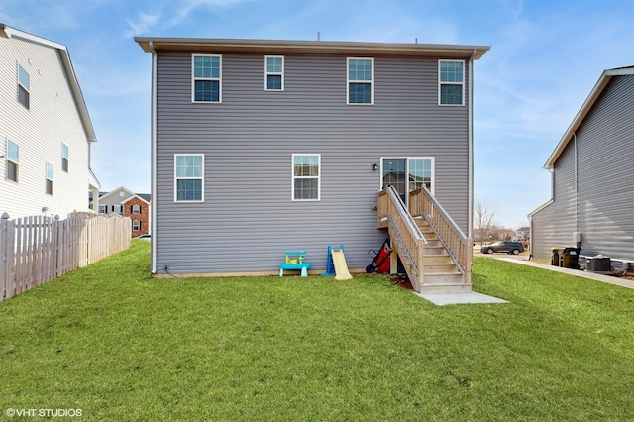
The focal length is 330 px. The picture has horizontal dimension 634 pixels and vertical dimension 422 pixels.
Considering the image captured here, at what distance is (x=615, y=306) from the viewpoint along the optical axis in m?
6.57

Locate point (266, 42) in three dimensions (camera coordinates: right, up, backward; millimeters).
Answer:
(-1374, 4639, -9031)

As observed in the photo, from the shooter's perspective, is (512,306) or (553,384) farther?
(512,306)

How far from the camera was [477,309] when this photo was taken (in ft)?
18.8

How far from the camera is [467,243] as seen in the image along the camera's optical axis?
23.5ft

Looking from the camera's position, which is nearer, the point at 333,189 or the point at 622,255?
the point at 333,189

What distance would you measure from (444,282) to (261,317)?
13.6 ft

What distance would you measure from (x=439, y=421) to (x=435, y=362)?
1.11 metres

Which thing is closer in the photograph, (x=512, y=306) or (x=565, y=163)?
(x=512, y=306)

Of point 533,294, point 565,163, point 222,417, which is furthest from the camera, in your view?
point 565,163

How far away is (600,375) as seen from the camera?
3.48 metres

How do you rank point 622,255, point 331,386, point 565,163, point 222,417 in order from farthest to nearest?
1. point 565,163
2. point 622,255
3. point 331,386
4. point 222,417

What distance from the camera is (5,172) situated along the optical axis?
1004 centimetres

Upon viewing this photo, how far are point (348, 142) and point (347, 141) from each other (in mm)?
41

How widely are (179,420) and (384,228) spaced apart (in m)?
7.70

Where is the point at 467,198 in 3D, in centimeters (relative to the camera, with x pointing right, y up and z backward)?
(452, 37, -991)

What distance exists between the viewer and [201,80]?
30.6 feet

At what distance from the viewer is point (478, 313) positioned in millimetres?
5488

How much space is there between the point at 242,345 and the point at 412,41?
9500mm

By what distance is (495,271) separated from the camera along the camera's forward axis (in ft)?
33.5

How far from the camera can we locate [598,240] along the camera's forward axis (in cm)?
1266

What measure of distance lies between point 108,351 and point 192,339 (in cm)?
96

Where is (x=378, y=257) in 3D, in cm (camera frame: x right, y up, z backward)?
(176, -131, -937)
